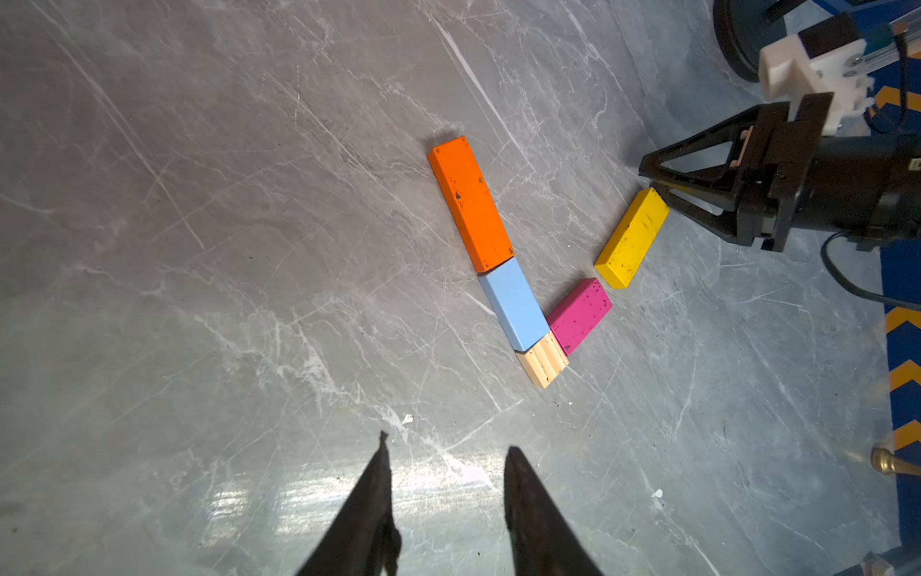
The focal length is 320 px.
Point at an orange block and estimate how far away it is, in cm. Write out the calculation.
Location: (452, 161)
Endpoints: (451, 213), (491, 196)
Span in pixels = √((491 - 451)² + (213 - 196)²) = 43 px
Actual span ≈ 3.2 cm
Distance from the camera = focal length × actual span / span in pixels = 320 × 3.2 / 43 = 23.8 cm
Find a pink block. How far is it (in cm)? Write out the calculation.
Location: (583, 306)
Endpoints: (563, 300), (594, 328)
Span in pixels = √((594 - 563)² + (328 - 300)²) = 42 px
Actual span ≈ 3.3 cm
Distance from the camera = focal length × actual span / span in pixels = 320 × 3.3 / 42 = 25.1 cm
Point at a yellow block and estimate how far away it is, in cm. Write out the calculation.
Location: (621, 257)
Endpoints: (607, 282), (658, 195)
Span in pixels = √((658 - 607)² + (282 - 195)²) = 101 px
Actual span ≈ 9.4 cm
Distance from the camera = focal length × actual span / span in pixels = 320 × 9.4 / 101 = 29.8 cm
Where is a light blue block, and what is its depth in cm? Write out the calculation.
Location: (506, 289)
Endpoints: (496, 267), (534, 344)
Span in pixels = √((534 - 496)² + (344 - 267)²) = 86 px
Actual span ≈ 6.0 cm
Distance from the camera = focal length × actual span / span in pixels = 320 × 6.0 / 86 = 22.3 cm
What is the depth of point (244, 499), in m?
0.183
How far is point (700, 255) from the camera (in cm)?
33.4
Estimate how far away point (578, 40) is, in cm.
29.5
